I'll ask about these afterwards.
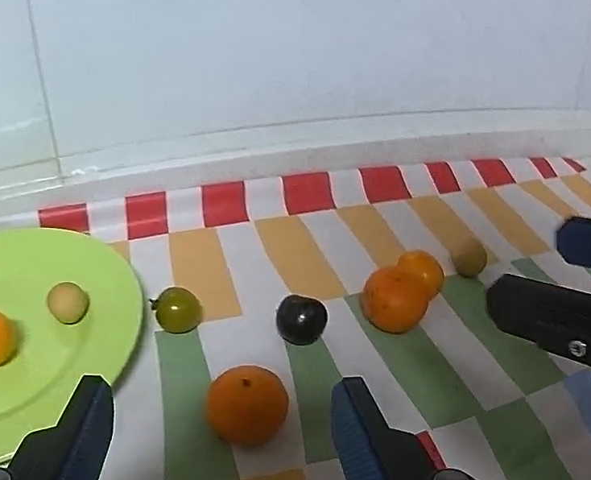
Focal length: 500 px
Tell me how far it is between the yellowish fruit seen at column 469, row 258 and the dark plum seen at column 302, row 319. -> About 14.3 cm
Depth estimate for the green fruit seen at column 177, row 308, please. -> About 28.8 cm
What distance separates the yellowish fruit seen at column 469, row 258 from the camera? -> About 34.7 cm
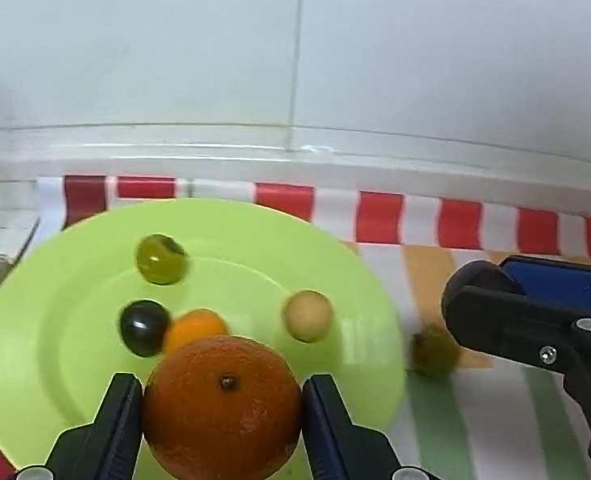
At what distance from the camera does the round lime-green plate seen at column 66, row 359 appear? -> About 22.8 cm
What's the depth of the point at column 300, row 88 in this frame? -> About 32.3 cm
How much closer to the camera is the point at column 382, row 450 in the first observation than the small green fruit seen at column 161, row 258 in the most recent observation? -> 18.1 cm
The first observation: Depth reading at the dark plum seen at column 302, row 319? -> About 28.5 cm
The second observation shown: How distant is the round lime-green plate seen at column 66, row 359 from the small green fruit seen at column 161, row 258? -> About 7.7 cm
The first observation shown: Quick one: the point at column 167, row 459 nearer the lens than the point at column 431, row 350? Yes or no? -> Yes
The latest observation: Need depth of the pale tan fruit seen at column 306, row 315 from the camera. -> About 25.1 cm
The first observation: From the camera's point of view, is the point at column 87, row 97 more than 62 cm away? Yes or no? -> No
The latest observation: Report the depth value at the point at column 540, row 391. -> About 25.3 cm
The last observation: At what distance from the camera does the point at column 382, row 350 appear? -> About 24.6 cm
